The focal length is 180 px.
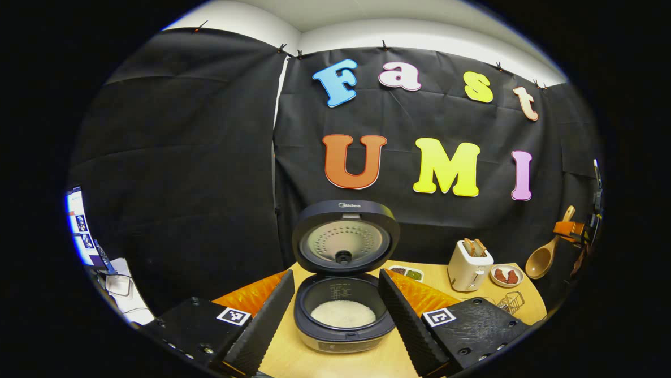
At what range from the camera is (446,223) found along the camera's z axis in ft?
2.391

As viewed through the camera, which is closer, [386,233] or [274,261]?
[386,233]

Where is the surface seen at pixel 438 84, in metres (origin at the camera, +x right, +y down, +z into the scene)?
(0.532, -0.636, 0.683)

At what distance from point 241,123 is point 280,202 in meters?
0.552

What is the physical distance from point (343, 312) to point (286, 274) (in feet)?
1.201

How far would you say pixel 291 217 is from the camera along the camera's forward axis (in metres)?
1.030

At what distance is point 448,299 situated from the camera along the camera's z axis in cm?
7.5

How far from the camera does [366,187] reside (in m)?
0.871

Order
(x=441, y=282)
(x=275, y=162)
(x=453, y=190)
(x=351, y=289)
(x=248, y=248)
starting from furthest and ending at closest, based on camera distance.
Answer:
(x=275, y=162) → (x=248, y=248) → (x=453, y=190) → (x=441, y=282) → (x=351, y=289)

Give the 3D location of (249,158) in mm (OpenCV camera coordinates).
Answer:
(-443, -179, 844)

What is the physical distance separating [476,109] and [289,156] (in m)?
1.079

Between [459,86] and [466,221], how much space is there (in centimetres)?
82.0

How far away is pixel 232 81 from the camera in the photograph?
63.7 centimetres

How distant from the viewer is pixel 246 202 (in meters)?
0.852

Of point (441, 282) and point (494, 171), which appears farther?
point (494, 171)

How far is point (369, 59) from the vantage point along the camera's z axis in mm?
779

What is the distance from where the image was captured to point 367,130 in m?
0.857

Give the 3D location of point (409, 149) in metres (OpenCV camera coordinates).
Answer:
(0.352, -0.220, 0.794)

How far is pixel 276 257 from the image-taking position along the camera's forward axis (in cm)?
104.4

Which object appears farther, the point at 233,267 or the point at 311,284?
the point at 233,267

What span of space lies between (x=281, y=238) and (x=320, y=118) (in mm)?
848

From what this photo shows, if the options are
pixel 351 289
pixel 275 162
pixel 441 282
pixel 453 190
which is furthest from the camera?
pixel 275 162
